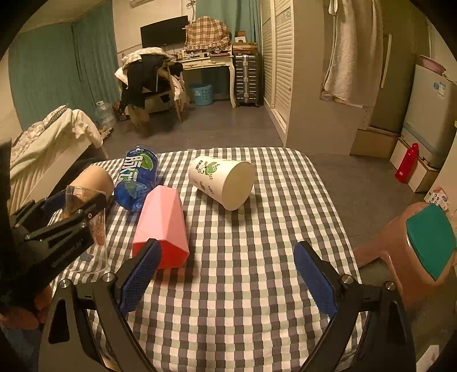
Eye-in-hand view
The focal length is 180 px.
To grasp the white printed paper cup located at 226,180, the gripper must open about 2.3 inches.
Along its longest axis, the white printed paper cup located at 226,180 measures 3.8 inches.
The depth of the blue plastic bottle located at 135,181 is 8.8 inches.
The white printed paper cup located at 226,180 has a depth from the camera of 8.5 inches.
